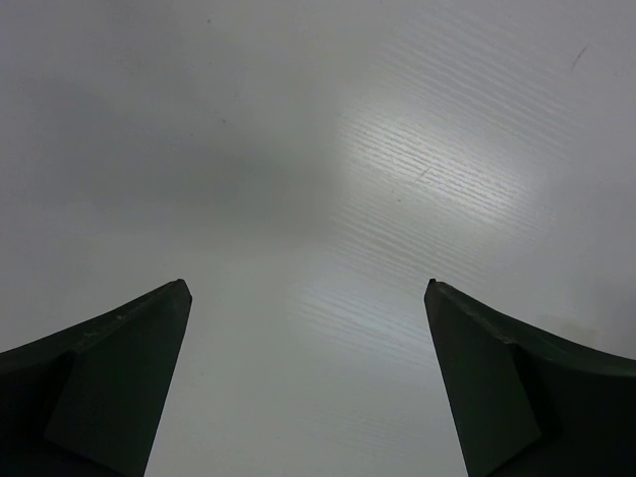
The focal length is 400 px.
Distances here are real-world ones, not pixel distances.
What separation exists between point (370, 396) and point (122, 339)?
24.8 centimetres

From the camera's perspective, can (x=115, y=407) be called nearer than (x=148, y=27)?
Yes

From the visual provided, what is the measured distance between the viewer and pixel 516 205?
26.0 centimetres

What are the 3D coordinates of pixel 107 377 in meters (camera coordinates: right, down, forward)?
(-0.049, 0.033, 0.093)

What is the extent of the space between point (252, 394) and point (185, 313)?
180 millimetres

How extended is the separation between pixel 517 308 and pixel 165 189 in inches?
10.11

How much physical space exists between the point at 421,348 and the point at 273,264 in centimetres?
12.9

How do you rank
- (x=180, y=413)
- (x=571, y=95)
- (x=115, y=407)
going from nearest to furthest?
(x=115, y=407)
(x=571, y=95)
(x=180, y=413)

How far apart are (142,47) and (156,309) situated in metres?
0.17

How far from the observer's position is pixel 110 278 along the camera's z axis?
0.26 meters

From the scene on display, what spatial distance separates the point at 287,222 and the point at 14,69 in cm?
17.1

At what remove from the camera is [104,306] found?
26.9cm

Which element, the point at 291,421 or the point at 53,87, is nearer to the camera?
the point at 53,87

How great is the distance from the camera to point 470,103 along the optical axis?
235 millimetres

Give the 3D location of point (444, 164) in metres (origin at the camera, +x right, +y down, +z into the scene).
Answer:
(0.079, -0.046, 0.248)

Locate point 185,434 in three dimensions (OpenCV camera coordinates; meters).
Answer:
(-0.104, 0.154, 0.312)

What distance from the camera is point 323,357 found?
293mm

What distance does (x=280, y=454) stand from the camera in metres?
0.32

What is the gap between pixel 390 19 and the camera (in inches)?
8.57

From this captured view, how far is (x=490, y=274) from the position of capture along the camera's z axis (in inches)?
10.92

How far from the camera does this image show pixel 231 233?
0.26 m

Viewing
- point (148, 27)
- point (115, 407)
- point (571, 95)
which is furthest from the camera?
point (571, 95)

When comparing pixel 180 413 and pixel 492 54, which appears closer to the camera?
pixel 492 54
